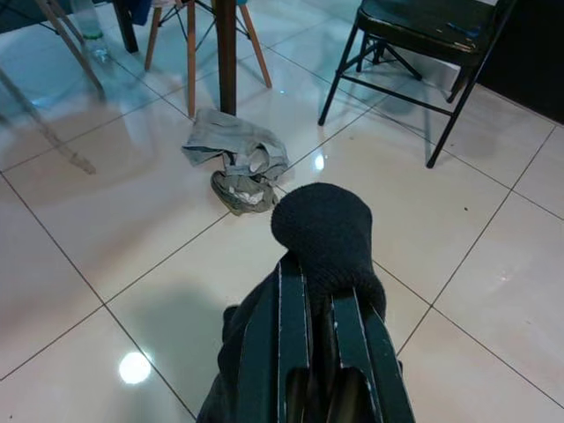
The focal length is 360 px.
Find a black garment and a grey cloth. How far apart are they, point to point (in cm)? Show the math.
Black garment: pixel (322, 222), depth ≈ 9.4 cm
Grey cloth: pixel (256, 158), depth ≈ 108.7 cm
Gap across the image ≈ 19.2 cm
Depth gap = 108.7 - 9.4 = 99.3 cm
Straight-line distance = sqrt(gap across the image^2 + depth gap^2) = sqrt(19.2^2 + 99.3^2) = 101.1 cm
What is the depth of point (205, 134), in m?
1.136
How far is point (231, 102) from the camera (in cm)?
122.1
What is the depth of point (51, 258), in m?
0.900
